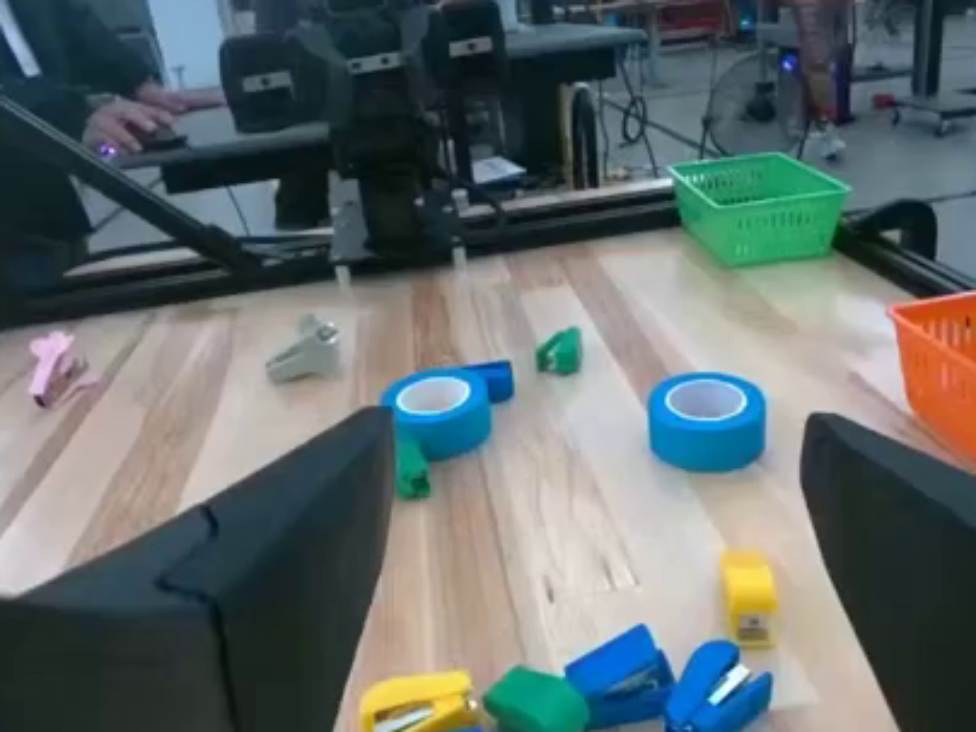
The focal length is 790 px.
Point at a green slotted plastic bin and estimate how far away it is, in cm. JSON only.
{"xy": [759, 206], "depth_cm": 62.2}
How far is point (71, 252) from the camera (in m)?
0.788
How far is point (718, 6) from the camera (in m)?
4.990
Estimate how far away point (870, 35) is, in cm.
525.5
